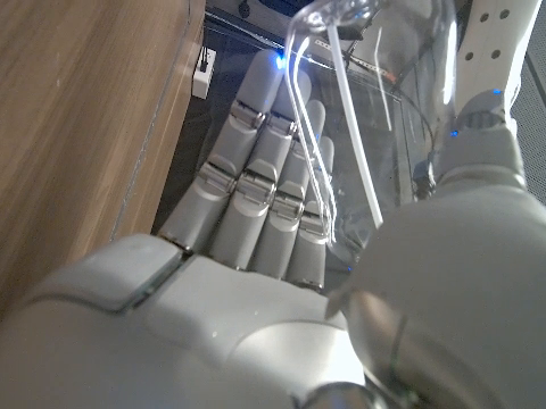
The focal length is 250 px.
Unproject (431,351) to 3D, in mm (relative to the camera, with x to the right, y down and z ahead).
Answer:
(29, 25, 44)

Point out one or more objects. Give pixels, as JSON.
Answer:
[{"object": "clear bottle wall", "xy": [396, 102]}]

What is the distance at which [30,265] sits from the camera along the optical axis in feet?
0.750

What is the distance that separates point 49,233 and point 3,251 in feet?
0.173

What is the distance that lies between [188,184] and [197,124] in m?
0.222

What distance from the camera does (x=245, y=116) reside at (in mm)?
113

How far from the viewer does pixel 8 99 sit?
17.5 centimetres

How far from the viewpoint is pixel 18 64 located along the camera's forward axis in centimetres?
17.8

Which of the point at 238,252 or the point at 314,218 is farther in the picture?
the point at 314,218

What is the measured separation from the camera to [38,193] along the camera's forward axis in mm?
221

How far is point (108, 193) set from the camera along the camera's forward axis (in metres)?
0.364

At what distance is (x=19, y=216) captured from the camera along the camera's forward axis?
206 millimetres

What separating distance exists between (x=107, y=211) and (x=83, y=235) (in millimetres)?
62

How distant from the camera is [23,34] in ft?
0.580

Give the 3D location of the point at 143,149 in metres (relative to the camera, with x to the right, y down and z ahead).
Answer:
(-0.236, -0.093, 0.483)

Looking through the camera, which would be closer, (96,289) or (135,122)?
(96,289)

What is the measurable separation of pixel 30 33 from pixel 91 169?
0.145 m
